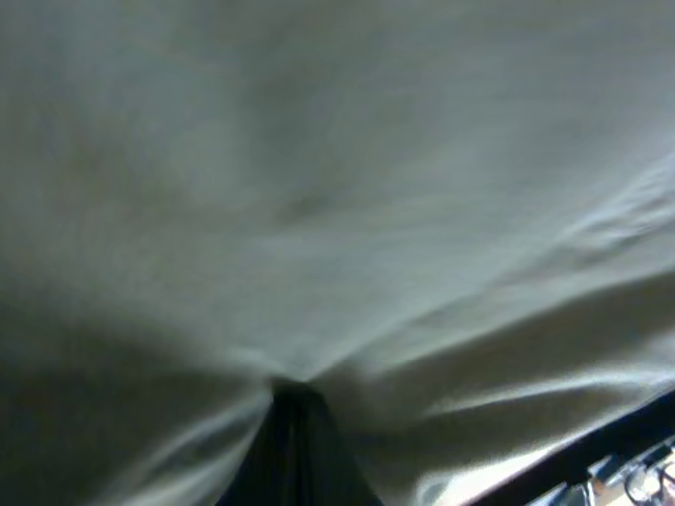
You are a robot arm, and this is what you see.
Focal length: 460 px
<question>How much farther than the spot at pixel (220,200) is the spot at pixel (235,373) from the camera? Round it.</question>
<answer>approximately 1 inch</answer>
<question>Give me the depth of the spot at pixel (176,300). Round it.</question>
<answer>approximately 3 inches</answer>
<question>Estimate the camera's range to the spot at pixel (298,345). Round it.</question>
<answer>approximately 4 inches</answer>
<question>Could you tell me how far apart the spot at pixel (461,115) and the spot at pixel (238,287) really are? Round it.</question>
<answer>approximately 2 inches</answer>
<question>Give the depth of the spot at pixel (461,115) relative to the camera. Round it.</question>
<answer>approximately 3 inches</answer>
<question>Please compute the straight-line distance between the spot at pixel (176,300) and the spot at pixel (235,373). Round it.</question>
<answer>approximately 1 inch</answer>
<question>What's the range from the camera to the spot at pixel (315,314)? Round it.</question>
<answer>approximately 4 inches</answer>
<question>What is the distance between the camera and the spot at pixel (238,287)? Round it.</question>
<answer>approximately 3 inches</answer>
